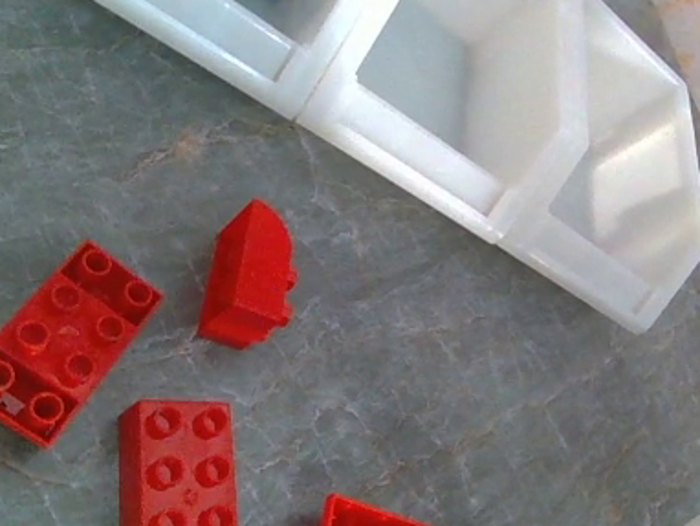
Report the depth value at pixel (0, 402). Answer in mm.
220 mm.
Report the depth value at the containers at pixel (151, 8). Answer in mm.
290 mm.
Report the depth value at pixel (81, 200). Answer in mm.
276 mm.
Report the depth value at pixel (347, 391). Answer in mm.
307 mm.
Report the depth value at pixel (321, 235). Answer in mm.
336 mm.
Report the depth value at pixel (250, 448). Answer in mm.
271 mm.
